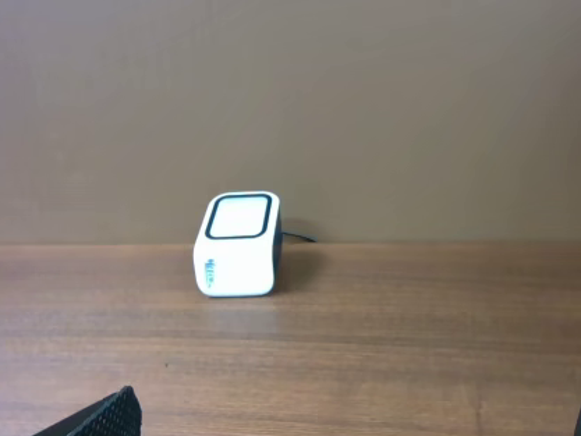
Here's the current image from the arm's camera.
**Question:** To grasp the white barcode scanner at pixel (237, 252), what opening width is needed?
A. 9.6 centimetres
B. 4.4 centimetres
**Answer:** A

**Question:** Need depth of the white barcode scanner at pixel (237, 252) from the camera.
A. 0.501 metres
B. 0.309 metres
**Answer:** A

